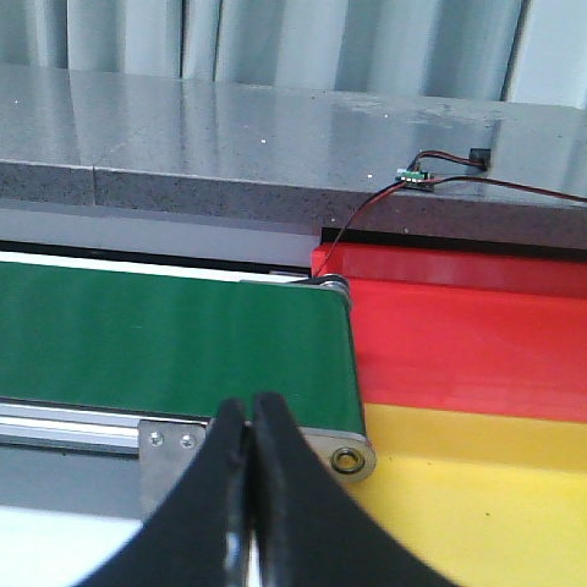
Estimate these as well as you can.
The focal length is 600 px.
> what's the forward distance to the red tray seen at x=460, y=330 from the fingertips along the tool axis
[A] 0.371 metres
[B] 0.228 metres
A
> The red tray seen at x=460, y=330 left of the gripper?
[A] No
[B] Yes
A
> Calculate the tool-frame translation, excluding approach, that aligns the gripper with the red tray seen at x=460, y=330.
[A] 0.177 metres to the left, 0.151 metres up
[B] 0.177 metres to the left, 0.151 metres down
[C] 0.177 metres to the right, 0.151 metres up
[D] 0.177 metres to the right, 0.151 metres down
D
